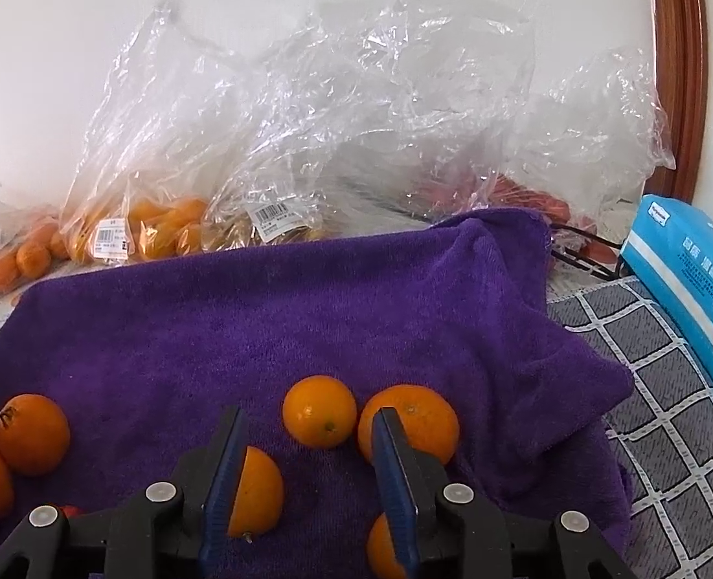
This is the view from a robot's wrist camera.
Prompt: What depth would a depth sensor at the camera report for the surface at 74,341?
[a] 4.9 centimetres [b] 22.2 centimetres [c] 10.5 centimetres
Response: b

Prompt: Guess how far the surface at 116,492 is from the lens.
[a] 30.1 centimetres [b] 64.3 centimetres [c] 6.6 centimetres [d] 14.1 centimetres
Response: d

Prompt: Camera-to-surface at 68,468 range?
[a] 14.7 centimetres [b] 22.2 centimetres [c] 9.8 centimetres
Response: a

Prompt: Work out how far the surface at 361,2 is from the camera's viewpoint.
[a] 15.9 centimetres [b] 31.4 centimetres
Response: b

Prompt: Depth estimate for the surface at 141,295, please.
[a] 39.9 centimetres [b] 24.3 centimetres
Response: b

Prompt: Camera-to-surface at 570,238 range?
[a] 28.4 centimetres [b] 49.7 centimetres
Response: a

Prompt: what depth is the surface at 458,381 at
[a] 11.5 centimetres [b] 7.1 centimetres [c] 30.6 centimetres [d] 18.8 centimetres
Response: d

